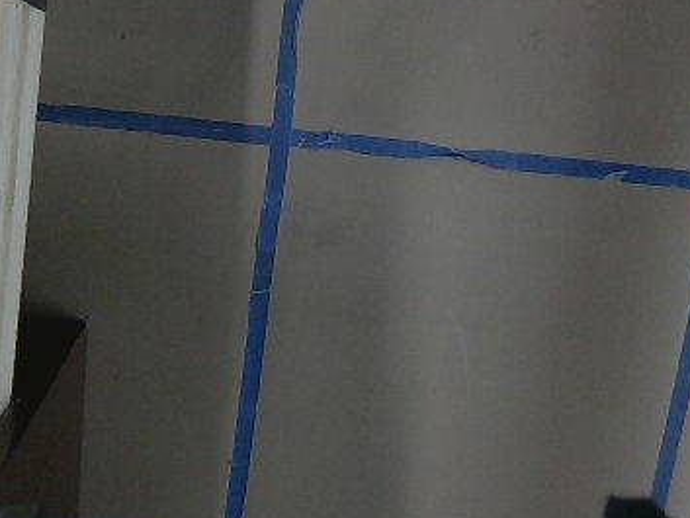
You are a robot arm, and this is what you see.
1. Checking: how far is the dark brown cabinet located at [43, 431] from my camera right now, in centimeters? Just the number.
39
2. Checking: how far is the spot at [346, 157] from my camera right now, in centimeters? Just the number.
48
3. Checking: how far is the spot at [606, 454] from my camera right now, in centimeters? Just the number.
53
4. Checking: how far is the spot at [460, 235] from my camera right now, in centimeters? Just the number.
49
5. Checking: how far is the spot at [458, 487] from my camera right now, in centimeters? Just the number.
53
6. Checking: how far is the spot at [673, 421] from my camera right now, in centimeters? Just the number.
53
